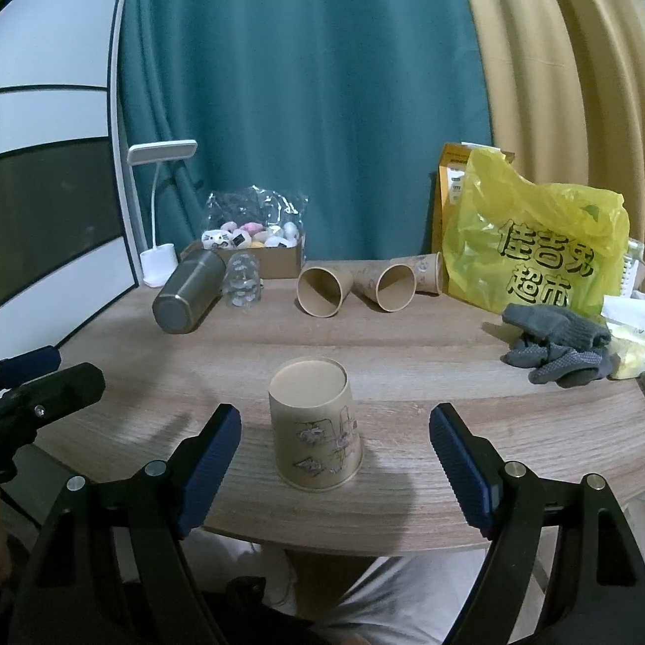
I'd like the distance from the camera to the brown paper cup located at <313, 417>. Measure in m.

0.17 meters.

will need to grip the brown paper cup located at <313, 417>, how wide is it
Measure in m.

0.05 meters.

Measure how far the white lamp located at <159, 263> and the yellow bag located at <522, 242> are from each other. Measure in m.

0.72 meters.

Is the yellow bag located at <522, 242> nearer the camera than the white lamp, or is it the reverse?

The yellow bag.

